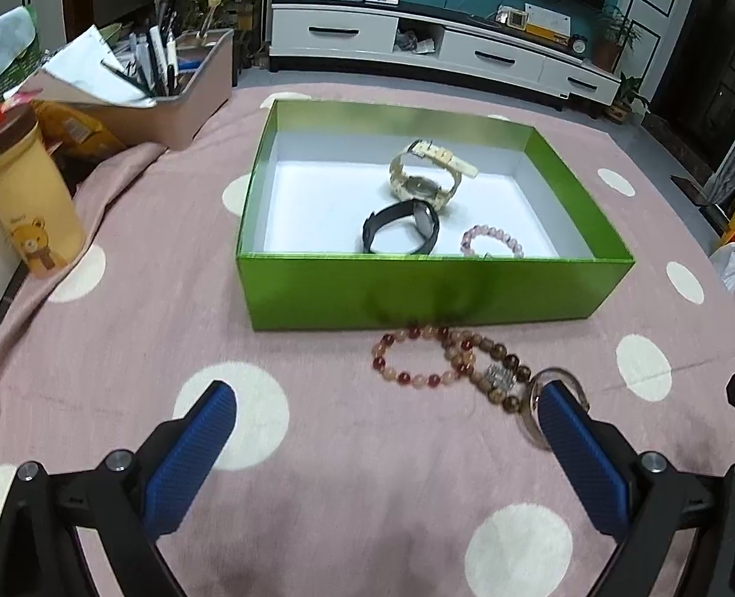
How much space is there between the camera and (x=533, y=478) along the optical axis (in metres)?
0.201

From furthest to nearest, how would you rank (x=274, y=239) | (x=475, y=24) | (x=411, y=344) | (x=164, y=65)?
(x=475, y=24)
(x=164, y=65)
(x=274, y=239)
(x=411, y=344)

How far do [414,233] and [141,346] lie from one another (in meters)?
0.238

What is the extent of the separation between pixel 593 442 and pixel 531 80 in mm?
2184

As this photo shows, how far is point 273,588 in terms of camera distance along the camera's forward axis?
14.9 cm

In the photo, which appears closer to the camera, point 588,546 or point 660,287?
point 588,546

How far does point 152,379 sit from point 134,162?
240 mm

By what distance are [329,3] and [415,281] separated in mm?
1738

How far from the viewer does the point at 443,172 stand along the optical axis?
15.11 inches

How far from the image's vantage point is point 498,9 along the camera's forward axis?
5.108 feet

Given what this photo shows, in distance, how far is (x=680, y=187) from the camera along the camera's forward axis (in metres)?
1.540

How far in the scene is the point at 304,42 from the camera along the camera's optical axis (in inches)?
57.57

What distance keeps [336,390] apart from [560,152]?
1.594 feet

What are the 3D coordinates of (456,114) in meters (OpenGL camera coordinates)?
(0.088, 0.183, -0.334)

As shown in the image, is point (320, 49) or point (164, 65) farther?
point (320, 49)

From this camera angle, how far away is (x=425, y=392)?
0.234 m

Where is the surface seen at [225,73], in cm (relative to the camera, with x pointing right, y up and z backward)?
(-19.8, 30.1, -41.4)

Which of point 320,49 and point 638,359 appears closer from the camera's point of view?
point 638,359

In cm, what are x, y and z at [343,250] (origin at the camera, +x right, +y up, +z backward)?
(-1.9, 3.8, -29.6)

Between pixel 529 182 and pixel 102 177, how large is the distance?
457 mm

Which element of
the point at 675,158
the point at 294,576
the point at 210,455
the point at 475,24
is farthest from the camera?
the point at 675,158

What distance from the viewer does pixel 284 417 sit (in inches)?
8.37

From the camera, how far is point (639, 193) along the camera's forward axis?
458 millimetres
